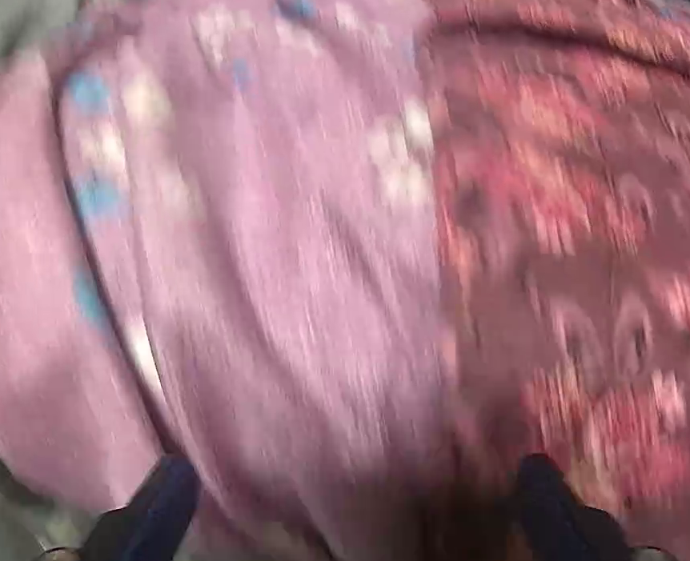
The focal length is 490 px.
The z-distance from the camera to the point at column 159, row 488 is 95 mm.
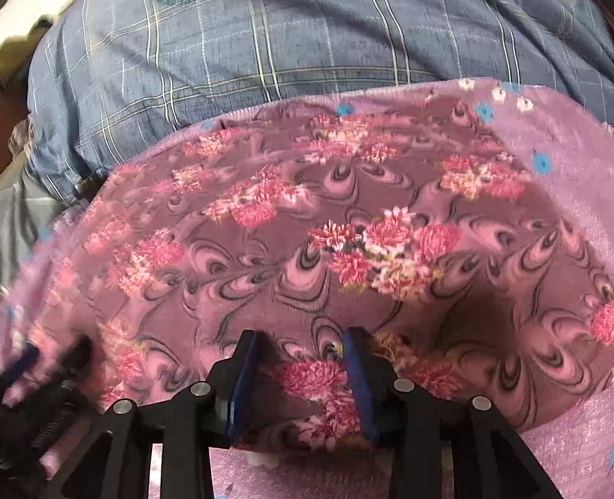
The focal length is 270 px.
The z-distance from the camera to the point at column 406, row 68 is 239 mm.
